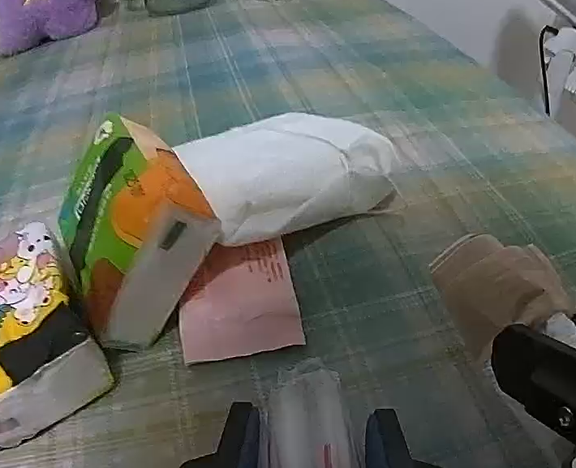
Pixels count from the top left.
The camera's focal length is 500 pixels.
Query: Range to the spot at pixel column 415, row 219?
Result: 200 mm
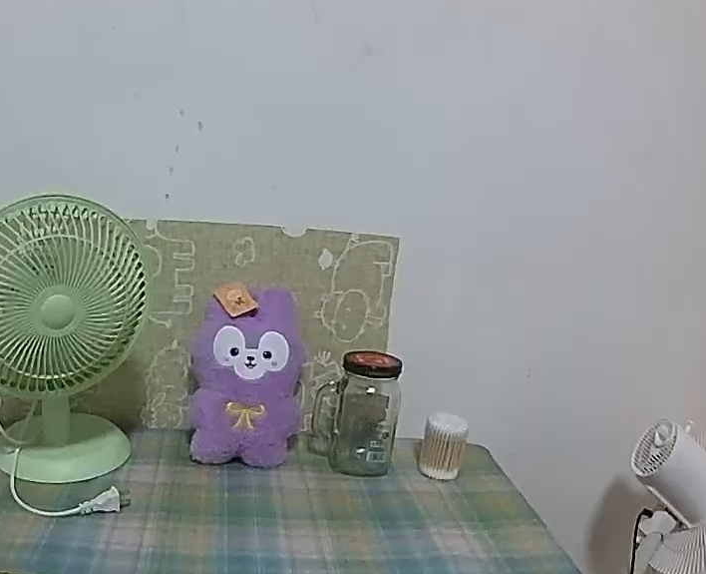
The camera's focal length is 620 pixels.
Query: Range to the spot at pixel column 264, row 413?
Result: 706 mm
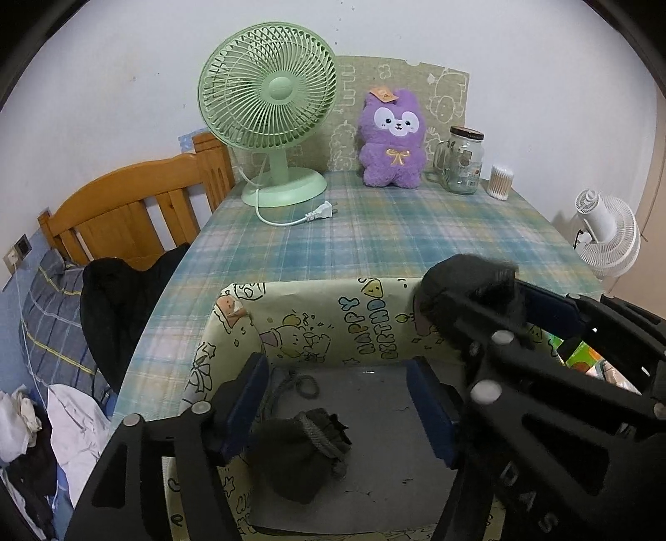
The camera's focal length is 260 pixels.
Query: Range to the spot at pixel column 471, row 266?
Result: 113 mm
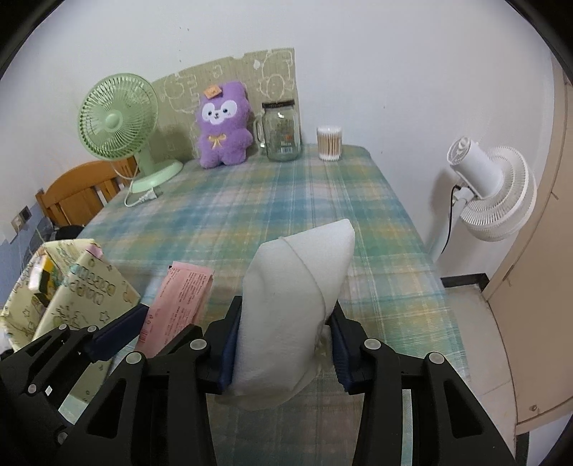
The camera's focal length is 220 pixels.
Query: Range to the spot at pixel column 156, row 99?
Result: 346 mm
